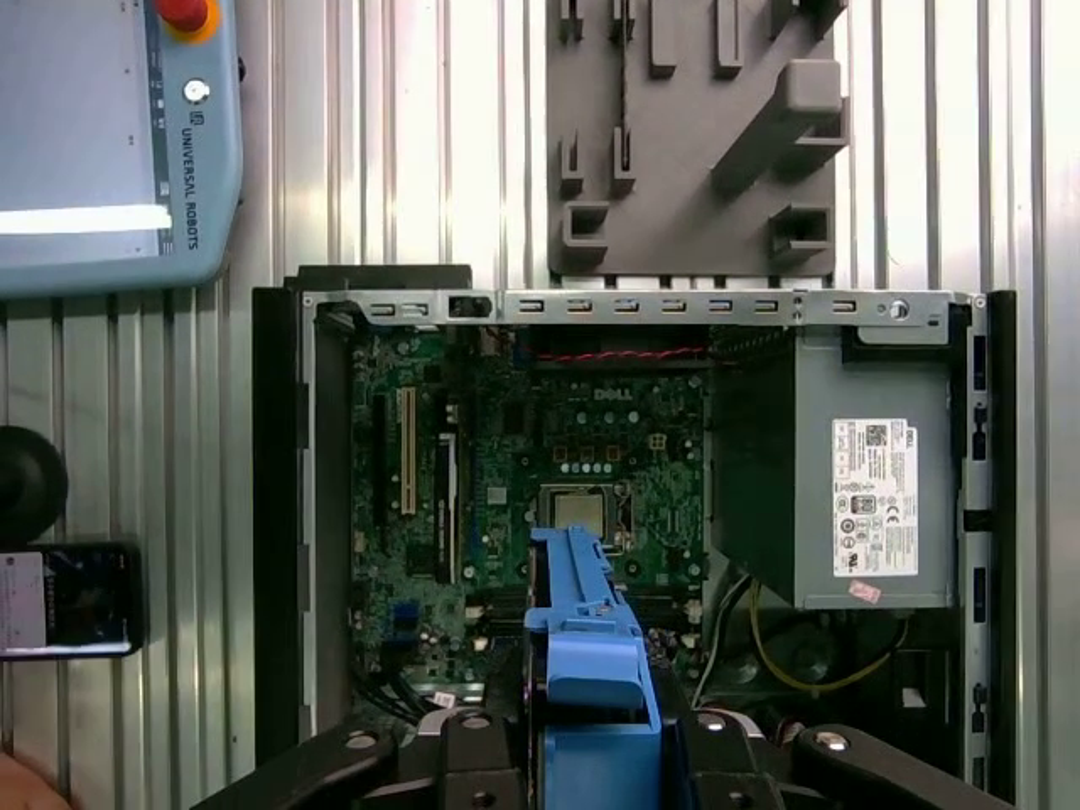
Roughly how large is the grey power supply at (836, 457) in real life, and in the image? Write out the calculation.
Real size ≈ 13.8 cm
Edges: (836, 328), (836, 608)
Size in the image = 608 - 328 = 280 px
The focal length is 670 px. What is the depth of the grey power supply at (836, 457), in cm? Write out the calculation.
Distance = focal length · real size / size in the image = 670 · 13.8 / 280 = 33.0 cm
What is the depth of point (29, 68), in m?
0.444
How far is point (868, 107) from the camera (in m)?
0.485
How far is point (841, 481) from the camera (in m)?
0.326
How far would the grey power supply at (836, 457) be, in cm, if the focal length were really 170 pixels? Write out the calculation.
Distance = focal length · real size / size in the image = 170 · 13.8 / 280 = 8.4 cm
